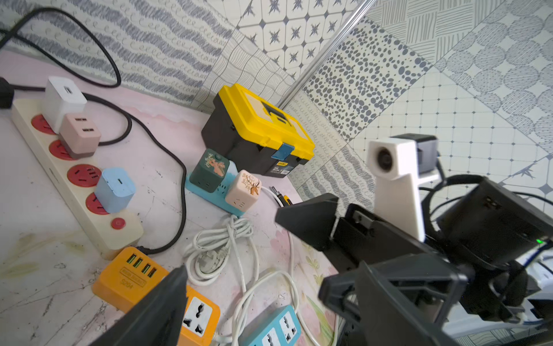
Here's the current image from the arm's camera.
Suppose the picture is rotated 270 degrees clockwise. Is the pink plug near (78,134) then in the top or bottom half?

bottom

A curtain is lowered over the photo from its top edge. Which of the cream power strip near (129,234) or the pink plug near (78,134) gets covered first?

the pink plug

Does the pink plug near (78,134) appear somewhere other than right of the photo's centre?

yes

From which side should air be blown at the cream power strip near (129,234) to move it away from the photo's middle, left or right?

right

Measuring sideways from the white plug near (62,101), which edge of the frame, right or left, could a ruler reach in the shortest distance?

left

If the camera pans right, will the white plug near (62,101) drift toward the middle of the frame?

no

